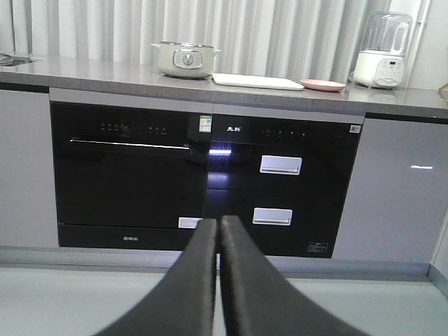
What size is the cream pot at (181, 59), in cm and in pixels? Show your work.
Actual size ~ 23.3 cm
Endpoints: (158, 58), (214, 62)
Size in the image = sqrt((214 - 158)**2 + (62 - 58)**2) = 56 px
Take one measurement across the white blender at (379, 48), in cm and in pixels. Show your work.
Actual size ~ 22.8 cm
Endpoints: (361, 46), (405, 53)
Size in the image = sqrt((405 - 361)**2 + (53 - 46)**2) = 45 px
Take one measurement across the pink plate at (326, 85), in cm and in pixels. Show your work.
Actual size ~ 17.5 cm
Endpoints: (301, 82), (343, 88)
Size in the image = sqrt((343 - 301)**2 + (88 - 82)**2) = 42 px
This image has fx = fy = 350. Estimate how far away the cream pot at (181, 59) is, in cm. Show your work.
Depth = focal length * actual size / size in the image = 350 * 23.3 / 56 = 145.6 cm
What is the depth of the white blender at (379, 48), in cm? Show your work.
Depth = focal length * actual size / size in the image = 350 * 22.8 / 45 = 177.3 cm
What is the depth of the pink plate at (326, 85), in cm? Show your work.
Depth = focal length * actual size / size in the image = 350 * 17.5 / 42 = 145.8 cm
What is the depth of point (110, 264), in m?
1.50
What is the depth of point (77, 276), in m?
1.44
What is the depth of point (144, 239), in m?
1.46
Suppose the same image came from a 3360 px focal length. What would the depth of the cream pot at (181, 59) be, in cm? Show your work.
Depth = focal length * actual size / size in the image = 3360 * 23.3 / 56 = 1398.0 cm
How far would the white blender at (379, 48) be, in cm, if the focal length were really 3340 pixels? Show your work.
Depth = focal length * actual size / size in the image = 3340 * 22.8 / 45 = 1692.3 cm
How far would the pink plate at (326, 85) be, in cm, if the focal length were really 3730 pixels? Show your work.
Depth = focal length * actual size / size in the image = 3730 * 17.5 / 42 = 1554.2 cm
